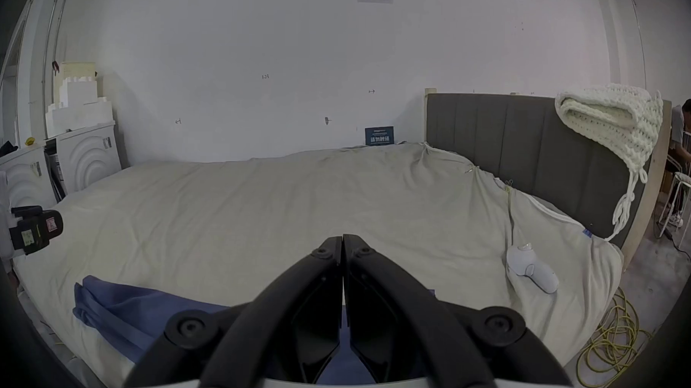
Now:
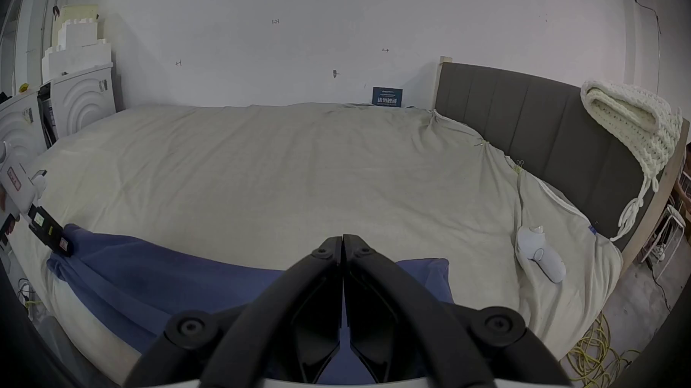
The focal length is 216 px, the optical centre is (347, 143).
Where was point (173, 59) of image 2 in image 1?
[172, 117]
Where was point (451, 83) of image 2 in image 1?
[438, 114]
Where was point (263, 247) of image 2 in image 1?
hidden
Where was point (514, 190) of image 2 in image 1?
[503, 211]
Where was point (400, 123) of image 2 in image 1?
[393, 161]
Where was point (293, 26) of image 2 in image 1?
[282, 79]
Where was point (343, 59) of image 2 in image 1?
[332, 105]
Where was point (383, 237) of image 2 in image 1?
hidden
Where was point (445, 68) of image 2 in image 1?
[430, 100]
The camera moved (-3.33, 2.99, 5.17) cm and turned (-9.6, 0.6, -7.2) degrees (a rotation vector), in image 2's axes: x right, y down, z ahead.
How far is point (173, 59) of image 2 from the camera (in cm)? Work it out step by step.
Match in image 1: (172, 117)
Lens distortion: too large to triangulate
Estimated depth ≈ 99.4 cm
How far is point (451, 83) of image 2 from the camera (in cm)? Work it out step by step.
Match in image 1: (438, 114)
Lens distortion: too large to triangulate
Estimated depth ≈ 97.2 cm
